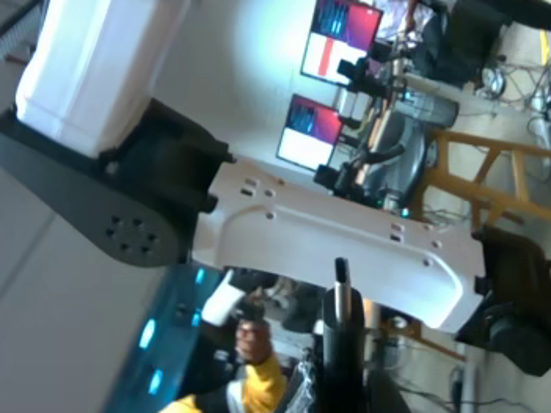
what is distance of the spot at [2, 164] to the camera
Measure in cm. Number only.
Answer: 32.0
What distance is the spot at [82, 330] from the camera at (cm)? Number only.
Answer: 391.4
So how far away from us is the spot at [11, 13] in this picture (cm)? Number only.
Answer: 338.0
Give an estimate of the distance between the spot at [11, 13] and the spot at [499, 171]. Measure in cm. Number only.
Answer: 305.5
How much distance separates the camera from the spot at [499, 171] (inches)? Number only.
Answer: 101.6
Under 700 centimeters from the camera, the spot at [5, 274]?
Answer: yes
